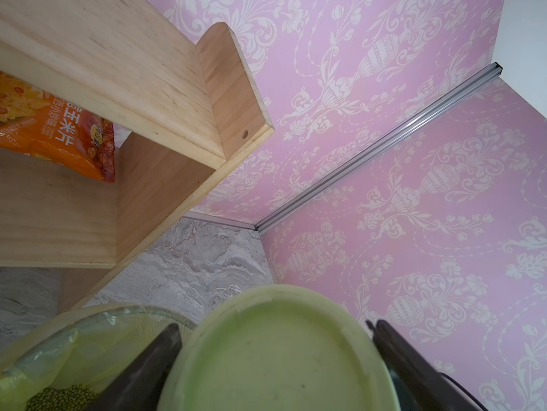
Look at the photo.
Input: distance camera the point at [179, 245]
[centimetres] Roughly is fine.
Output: That's 66 centimetres.
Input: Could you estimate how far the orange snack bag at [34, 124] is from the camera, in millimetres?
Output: The orange snack bag at [34, 124] sits about 269 millimetres away.
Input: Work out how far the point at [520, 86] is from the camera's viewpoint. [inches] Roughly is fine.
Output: That's 24 inches.
